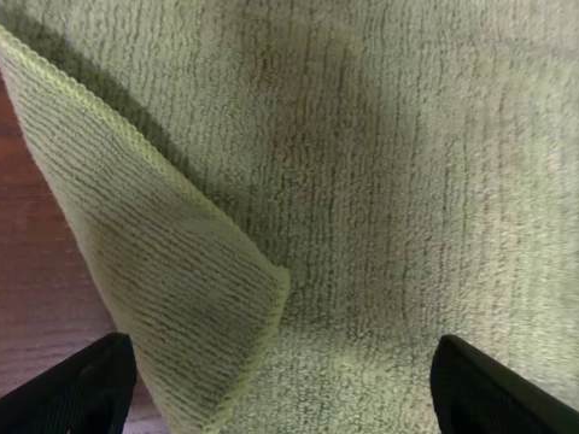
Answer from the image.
For this image, is the camera closer to the surface at x=438, y=394 or not, when compared with the surface at x=361, y=391? Write 1 for yes and 0 for no.
Answer: 1
I want to know how far the surface at x=362, y=168 is from the surface at x=510, y=213. Measure in m.
Answer: It comes to 0.065 m.
Please determine whether the surface at x=147, y=218 is closer to the camera than the surface at x=510, y=213. Write 1 for yes and 0 for no.
Answer: 1
How far does the surface at x=358, y=392 lie from the point of view of this shot (m)?
Answer: About 0.140 m from the camera.
i need the depth for the surface at x=362, y=168
Measure in m.
Answer: Maybe 0.149 m.
Need depth of the surface at x=46, y=210 from the camera. Measure in m.
Answer: 0.124 m, roughly.
